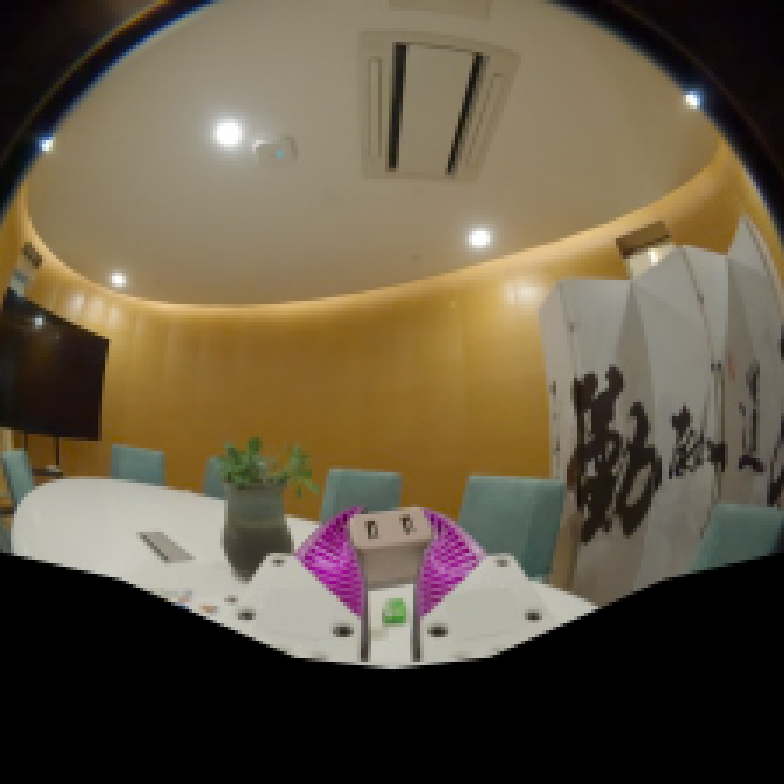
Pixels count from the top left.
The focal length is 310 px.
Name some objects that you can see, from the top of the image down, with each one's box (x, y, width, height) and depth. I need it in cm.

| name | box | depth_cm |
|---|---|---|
| white smoke detector | [252, 136, 46, 32] | 122.0 |
| green potted plant | [217, 438, 101, 140] | 67.4 |
| teal chair | [203, 458, 21, 42] | 173.1 |
| teal chair | [318, 469, 84, 53] | 168.0 |
| teal chair | [458, 476, 106, 105] | 108.0 |
| gray plant pot | [224, 483, 70, 95] | 64.5 |
| small green object | [382, 598, 24, 25] | 52.4 |

